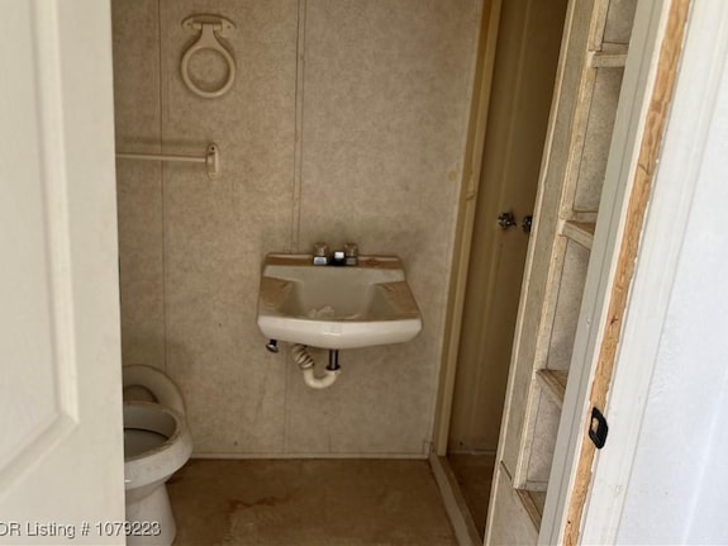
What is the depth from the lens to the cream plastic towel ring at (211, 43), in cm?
200.4
